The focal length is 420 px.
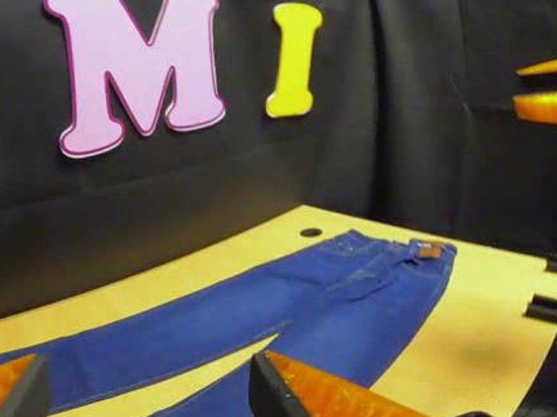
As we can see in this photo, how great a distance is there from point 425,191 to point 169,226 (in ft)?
2.645

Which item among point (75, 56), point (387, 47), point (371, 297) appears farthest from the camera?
point (387, 47)

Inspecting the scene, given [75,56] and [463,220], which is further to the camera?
[463,220]

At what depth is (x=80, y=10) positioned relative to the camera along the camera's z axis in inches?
20.19

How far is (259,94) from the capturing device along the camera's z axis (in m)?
0.859

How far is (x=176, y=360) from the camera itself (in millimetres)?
577

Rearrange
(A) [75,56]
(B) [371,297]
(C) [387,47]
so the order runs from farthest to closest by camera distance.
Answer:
(C) [387,47] > (B) [371,297] > (A) [75,56]

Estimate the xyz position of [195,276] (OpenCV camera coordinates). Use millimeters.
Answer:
(-162, 158, 827)

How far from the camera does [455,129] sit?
1133mm

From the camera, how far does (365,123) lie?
1.189 metres

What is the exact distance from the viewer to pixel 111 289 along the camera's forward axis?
76.0cm

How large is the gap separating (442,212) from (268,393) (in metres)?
1.242

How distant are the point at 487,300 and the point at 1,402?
774 millimetres

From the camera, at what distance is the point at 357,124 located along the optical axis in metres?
1.164

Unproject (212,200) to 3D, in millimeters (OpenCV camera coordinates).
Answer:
(-139, -18, 879)

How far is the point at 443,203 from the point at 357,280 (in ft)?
1.944

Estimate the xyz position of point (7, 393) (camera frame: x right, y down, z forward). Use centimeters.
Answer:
(-7.4, 6.6, 9.3)

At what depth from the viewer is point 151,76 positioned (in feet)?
2.139

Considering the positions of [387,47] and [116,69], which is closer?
[116,69]

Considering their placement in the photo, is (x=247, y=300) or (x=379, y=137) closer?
(x=247, y=300)

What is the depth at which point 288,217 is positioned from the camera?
1119 millimetres

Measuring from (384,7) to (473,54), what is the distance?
0.299 meters

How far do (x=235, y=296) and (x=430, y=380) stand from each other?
396mm
